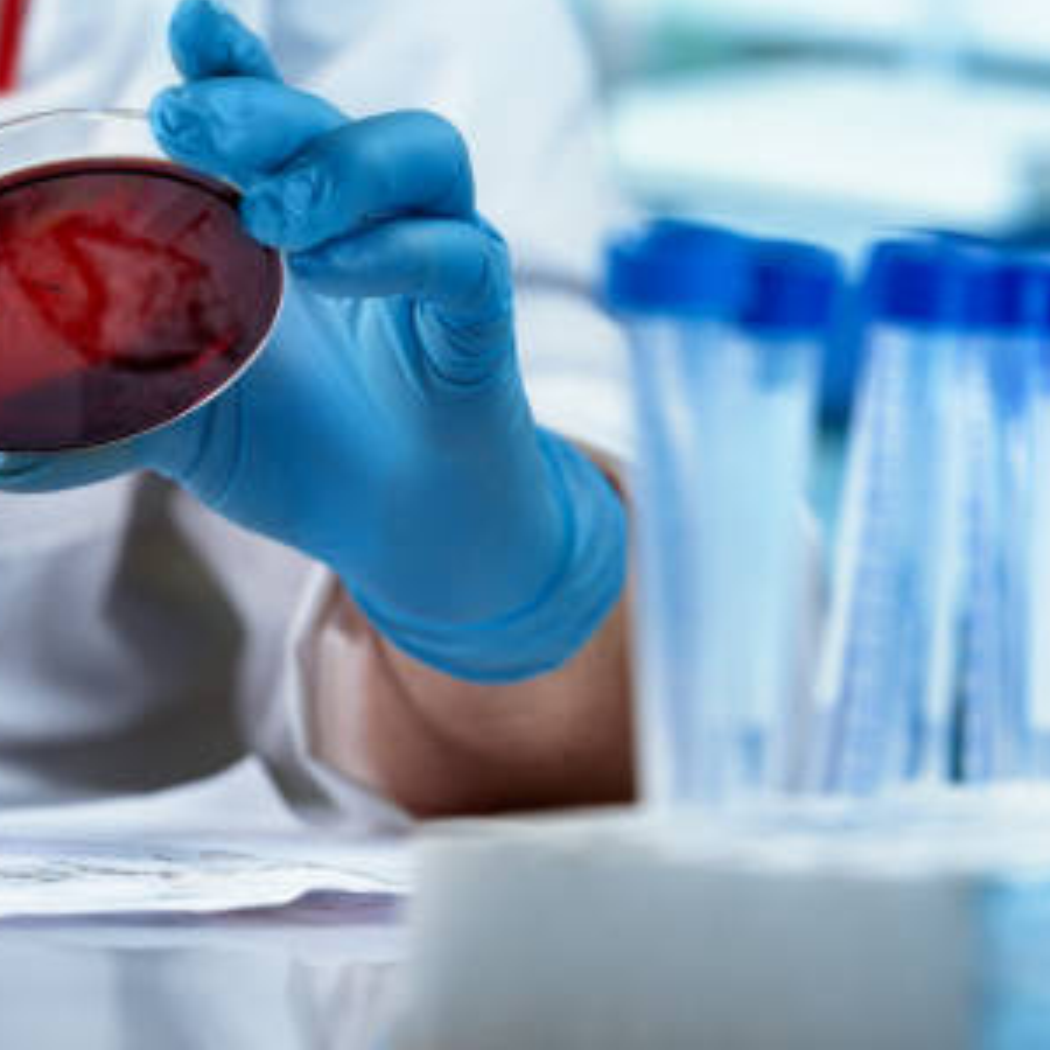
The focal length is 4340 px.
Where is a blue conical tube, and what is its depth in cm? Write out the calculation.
Pixel: (722, 498)
Edges: (715, 799), (722, 232)
Size in the image = √((722 − 715)² + (799 − 232)²) = 567 px
Physical size ≈ 9.5 cm
Distance = focal length × physical size / size in the image = 4340 × 9.5 / 567 = 72.7 cm
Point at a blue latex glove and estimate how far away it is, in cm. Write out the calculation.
Pixel: (372, 379)
Edges: (183, 8), (526, 673)
Size in the image = √((526 − 183)² + (673 − 8)²) = 748 px
Physical size ≈ 17.0 cm
Distance = focal length × physical size / size in the image = 4340 × 17.0 / 748 = 98.6 cm
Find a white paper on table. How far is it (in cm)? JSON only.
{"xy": [36, 866], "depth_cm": 91.7}
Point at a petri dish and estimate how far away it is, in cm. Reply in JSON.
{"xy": [54, 285], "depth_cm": 89.5}
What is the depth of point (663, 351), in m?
0.731
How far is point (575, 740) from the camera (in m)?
1.079
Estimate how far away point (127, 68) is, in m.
1.196
